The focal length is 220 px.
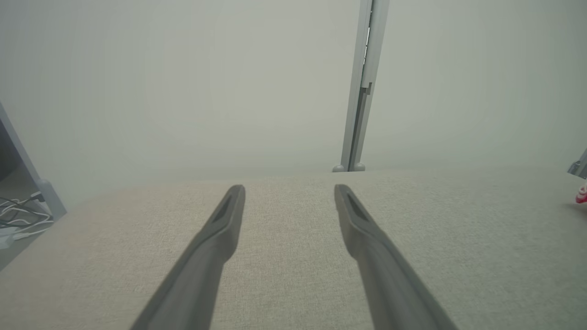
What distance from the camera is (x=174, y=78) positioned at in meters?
0.581

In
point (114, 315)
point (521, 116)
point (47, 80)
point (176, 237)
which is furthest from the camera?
point (521, 116)

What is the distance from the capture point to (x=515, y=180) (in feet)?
1.457

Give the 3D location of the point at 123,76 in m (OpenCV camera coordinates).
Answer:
(-0.440, -0.256, 0.562)

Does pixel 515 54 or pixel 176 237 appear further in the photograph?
pixel 515 54

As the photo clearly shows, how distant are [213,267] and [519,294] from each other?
31.3 centimetres

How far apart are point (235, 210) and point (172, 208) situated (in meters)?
0.306

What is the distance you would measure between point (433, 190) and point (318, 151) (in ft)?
1.298

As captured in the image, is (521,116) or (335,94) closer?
(335,94)

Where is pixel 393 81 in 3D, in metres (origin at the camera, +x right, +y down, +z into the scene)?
(0.295, -0.278, 0.655)

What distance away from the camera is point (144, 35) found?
0.527 meters

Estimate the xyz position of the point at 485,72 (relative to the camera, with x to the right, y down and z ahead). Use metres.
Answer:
(0.587, -0.318, 0.659)

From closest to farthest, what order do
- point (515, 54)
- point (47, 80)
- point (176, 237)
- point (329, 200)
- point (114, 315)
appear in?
point (114, 315) < point (176, 237) < point (329, 200) < point (47, 80) < point (515, 54)

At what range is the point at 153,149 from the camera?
66.2 cm

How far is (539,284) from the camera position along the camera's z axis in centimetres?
22.8

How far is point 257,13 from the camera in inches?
21.12

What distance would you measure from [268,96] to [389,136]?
415 mm

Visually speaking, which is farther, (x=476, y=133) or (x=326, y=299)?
(x=476, y=133)

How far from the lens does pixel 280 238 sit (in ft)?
0.927

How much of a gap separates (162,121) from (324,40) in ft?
1.635

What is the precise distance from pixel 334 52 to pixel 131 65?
528mm

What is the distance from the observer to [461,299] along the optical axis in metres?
0.213

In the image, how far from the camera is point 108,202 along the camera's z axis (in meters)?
0.368
